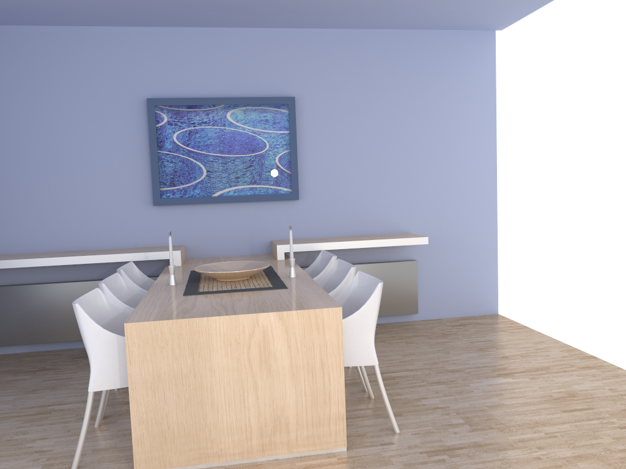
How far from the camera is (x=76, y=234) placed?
4.59 m

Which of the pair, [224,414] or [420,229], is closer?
[224,414]

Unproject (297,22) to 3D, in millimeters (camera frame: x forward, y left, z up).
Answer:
(4604, 132, 1799)

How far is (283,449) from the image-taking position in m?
2.60

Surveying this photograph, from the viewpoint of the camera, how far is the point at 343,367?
262cm

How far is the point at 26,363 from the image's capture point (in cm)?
429

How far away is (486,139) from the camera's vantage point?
5134 mm

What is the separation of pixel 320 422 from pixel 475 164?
3.32 m

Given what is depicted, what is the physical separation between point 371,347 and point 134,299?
1673 mm

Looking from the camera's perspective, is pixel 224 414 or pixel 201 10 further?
pixel 201 10

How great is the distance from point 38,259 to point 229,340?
2.35 m

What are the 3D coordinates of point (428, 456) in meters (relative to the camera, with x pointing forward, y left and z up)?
(2.57, -0.55, -1.06)

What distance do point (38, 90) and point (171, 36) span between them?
118cm

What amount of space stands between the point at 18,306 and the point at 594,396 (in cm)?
431

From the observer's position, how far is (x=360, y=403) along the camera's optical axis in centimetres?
324

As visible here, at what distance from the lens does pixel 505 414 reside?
3.00 meters

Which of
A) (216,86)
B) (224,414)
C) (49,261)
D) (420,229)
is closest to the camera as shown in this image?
(224,414)

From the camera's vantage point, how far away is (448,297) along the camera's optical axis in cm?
519

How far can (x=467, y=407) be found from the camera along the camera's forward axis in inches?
123

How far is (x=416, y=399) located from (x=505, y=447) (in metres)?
0.71

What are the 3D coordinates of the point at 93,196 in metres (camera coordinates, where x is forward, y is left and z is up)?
(4.59, 1.86, 0.32)

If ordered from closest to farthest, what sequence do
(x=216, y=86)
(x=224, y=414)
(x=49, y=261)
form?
(x=224, y=414) < (x=49, y=261) < (x=216, y=86)

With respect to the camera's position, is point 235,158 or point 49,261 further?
point 235,158
